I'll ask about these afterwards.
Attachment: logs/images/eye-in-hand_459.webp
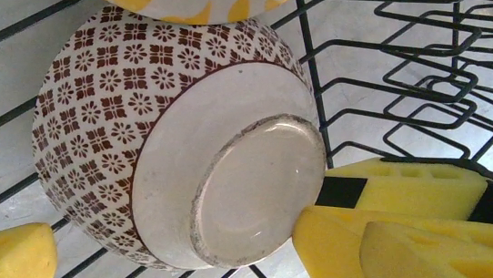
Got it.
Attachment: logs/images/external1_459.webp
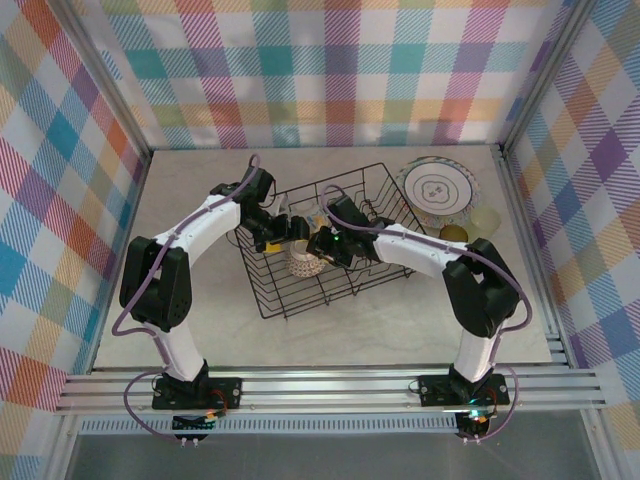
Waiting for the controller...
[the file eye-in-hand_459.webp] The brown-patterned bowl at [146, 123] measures 3.7in across.
